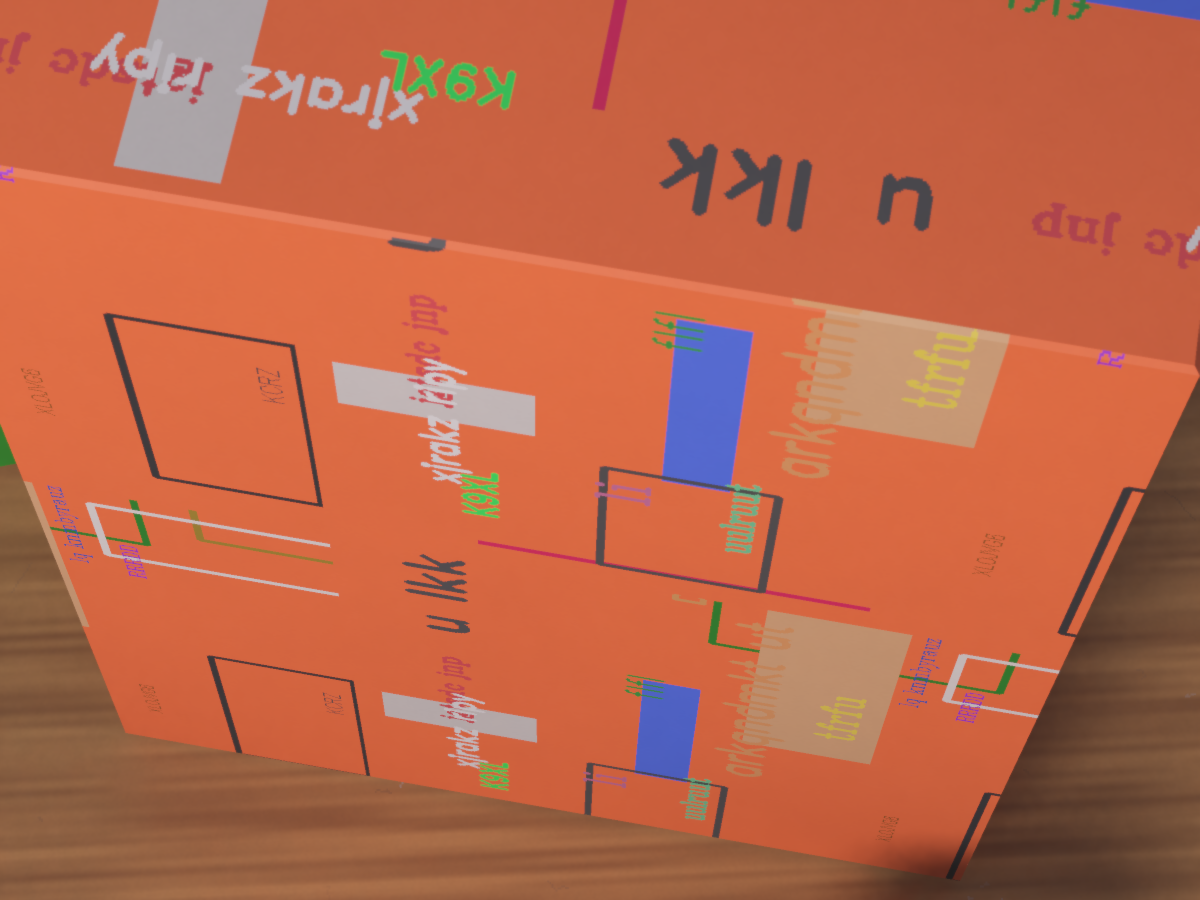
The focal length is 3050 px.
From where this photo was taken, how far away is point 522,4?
Approx. 37.0 centimeters.
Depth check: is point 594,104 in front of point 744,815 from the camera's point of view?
Yes.
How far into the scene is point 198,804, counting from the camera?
Approx. 56.0 centimeters.
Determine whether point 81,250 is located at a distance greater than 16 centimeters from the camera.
Yes.
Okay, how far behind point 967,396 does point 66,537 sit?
Approx. 10.3 centimeters.
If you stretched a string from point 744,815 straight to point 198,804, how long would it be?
Approx. 10.1 centimeters.
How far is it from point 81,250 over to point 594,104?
Approx. 6.6 centimeters.
